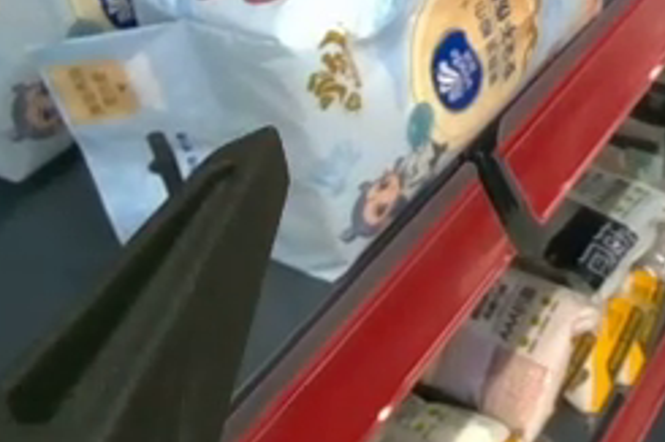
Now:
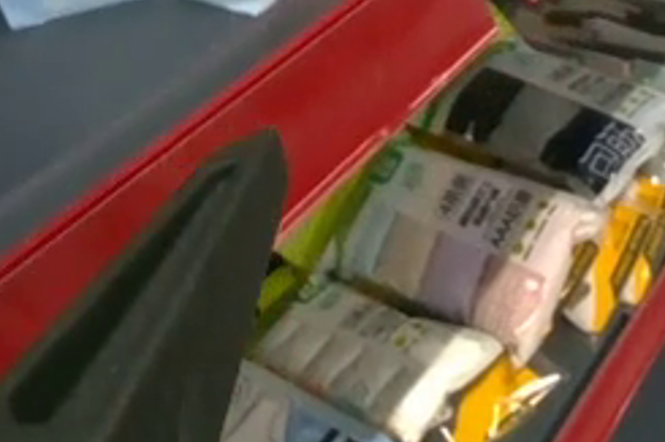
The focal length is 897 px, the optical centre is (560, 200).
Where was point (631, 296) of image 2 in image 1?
[625, 379]
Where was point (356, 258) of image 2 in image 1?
hidden
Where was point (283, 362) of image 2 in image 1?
out of view
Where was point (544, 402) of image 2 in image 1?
out of view
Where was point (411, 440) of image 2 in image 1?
out of view
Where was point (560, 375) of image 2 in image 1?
out of view
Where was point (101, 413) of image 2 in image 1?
on the gripper
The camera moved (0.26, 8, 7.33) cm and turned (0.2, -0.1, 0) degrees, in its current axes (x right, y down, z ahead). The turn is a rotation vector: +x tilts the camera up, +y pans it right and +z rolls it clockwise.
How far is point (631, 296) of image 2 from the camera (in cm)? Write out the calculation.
Match in image 1: (625, 379)
Lens distortion: small
Corrected for the turn = (625, 379) rotated by (-0.2, 0.1, 0) degrees = (627, 382)
Disparity in y = 382 - 296 = 86 px
Pixels from centre = 382 - 200 = 182 px
Depth = (focal length * move down - pixels from centre * move ahead) / disparity = (897 * 8 - 182 * 7.33) / 86 = (7176 - 1334.06) / 86 = 5841.94 / 86 = 67.9 cm
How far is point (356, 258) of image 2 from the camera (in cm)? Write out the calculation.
Match in image 1: hidden, so can't triangulate
Depth by eye ≈ 69.3 cm
